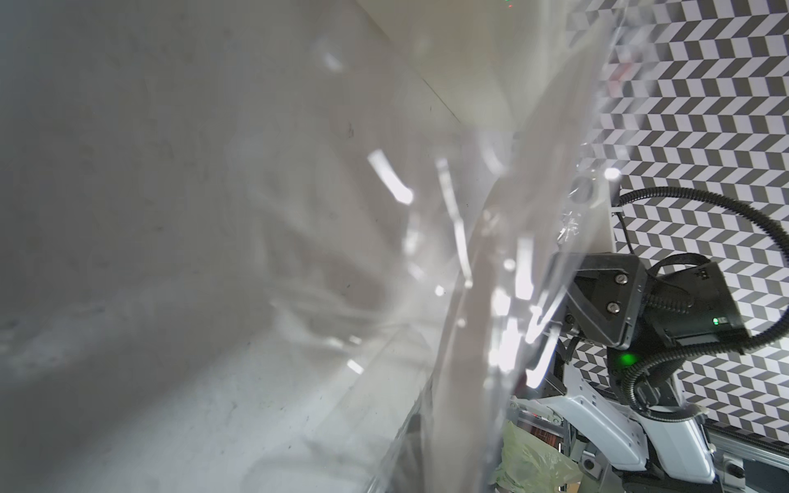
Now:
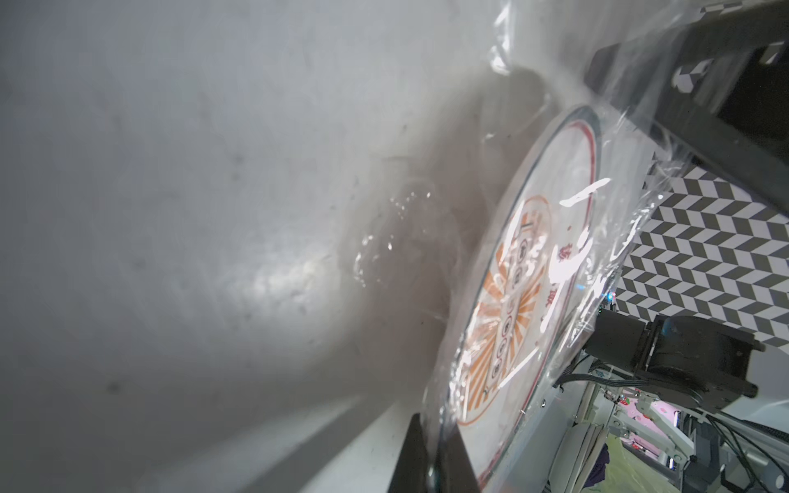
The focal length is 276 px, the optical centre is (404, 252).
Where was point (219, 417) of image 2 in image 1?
out of view
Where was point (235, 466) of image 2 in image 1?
out of view
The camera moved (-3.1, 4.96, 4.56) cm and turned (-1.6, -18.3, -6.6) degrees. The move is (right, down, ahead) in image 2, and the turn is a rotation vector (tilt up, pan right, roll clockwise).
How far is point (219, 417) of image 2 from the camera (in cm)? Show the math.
Match in image 1: out of view, so can't triangulate
Depth by eye ≈ 5.5 cm
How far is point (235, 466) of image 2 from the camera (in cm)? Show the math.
Match in image 1: out of view, so can't triangulate
Depth by eye ≈ 6.2 cm
